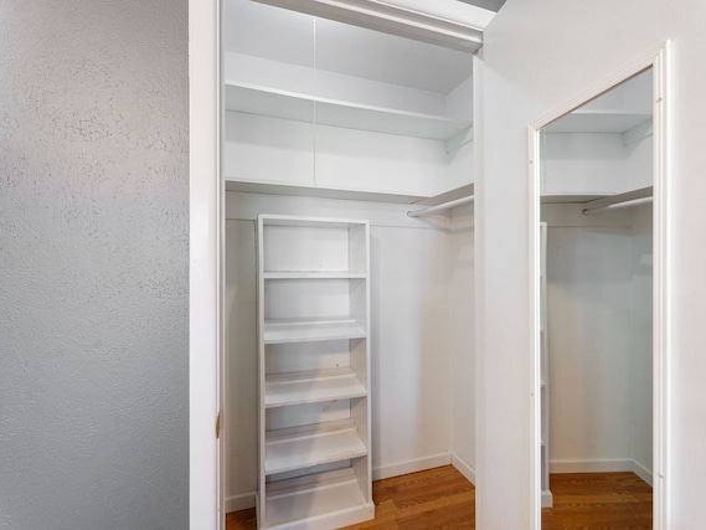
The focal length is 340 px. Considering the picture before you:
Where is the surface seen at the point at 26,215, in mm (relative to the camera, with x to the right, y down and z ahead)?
(-630, -96, 694)

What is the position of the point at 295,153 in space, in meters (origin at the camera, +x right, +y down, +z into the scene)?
(-0.33, -0.66, 2.06)

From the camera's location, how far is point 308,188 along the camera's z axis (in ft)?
6.00

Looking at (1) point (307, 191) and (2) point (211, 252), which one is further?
(1) point (307, 191)

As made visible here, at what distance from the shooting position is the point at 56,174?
706mm

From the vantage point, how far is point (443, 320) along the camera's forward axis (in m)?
2.37

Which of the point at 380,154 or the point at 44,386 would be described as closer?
the point at 44,386

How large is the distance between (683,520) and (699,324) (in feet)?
0.98

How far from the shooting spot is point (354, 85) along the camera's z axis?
7.07 feet

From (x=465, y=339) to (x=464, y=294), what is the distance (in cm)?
29

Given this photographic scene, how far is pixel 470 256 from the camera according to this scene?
2.16 metres

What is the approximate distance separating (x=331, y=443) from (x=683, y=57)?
2047 mm

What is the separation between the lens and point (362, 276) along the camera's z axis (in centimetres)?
193

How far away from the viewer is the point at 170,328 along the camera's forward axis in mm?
769

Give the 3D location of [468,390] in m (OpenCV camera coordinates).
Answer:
(0.75, 0.81, 2.18)

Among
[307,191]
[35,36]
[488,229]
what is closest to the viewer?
[35,36]

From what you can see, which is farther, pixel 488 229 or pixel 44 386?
pixel 488 229

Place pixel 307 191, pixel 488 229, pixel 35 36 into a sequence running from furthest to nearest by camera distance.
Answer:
pixel 307 191
pixel 488 229
pixel 35 36

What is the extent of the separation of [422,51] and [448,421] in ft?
7.67

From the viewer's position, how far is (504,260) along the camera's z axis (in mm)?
907

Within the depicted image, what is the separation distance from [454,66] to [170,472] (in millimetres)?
2288

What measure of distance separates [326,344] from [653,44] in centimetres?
190

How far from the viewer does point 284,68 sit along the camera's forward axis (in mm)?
2017
